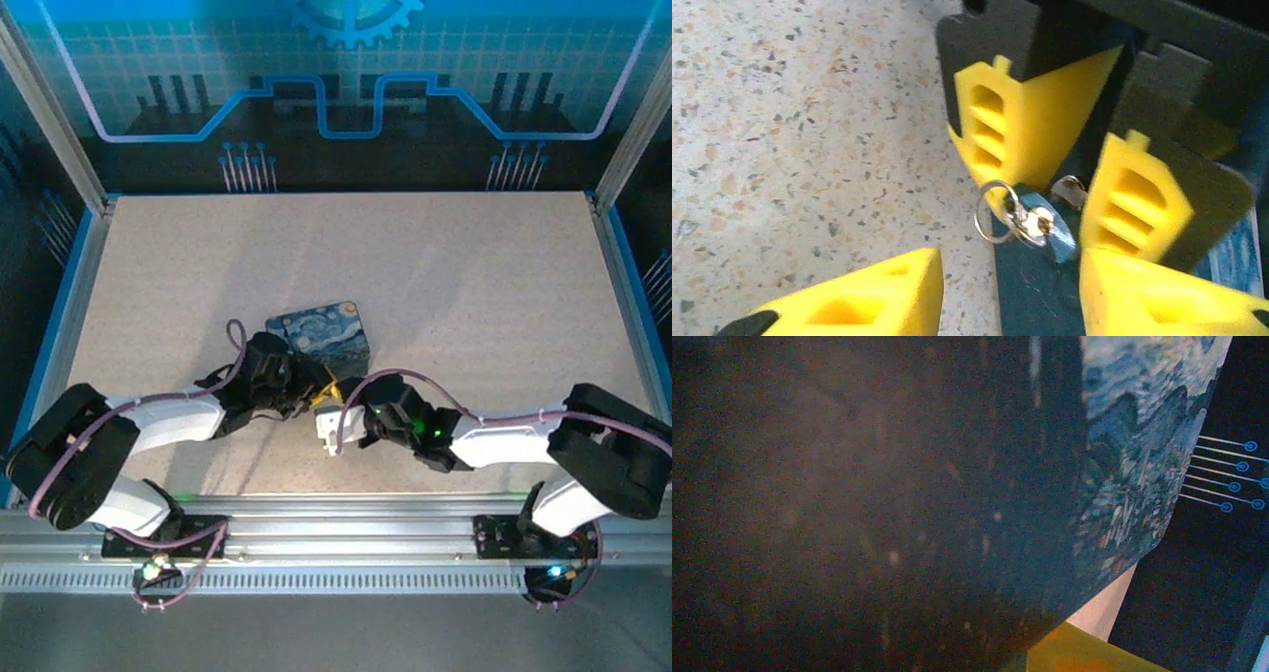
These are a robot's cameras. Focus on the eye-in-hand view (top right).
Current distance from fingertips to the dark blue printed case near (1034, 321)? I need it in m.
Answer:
About 0.086 m straight-line.
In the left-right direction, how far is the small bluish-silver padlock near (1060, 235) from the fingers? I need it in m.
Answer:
Maybe 0.014 m right.
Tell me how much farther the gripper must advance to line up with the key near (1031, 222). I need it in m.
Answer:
About 0.023 m, forward only.
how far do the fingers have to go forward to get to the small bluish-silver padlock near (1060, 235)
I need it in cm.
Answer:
1.8 cm ahead.
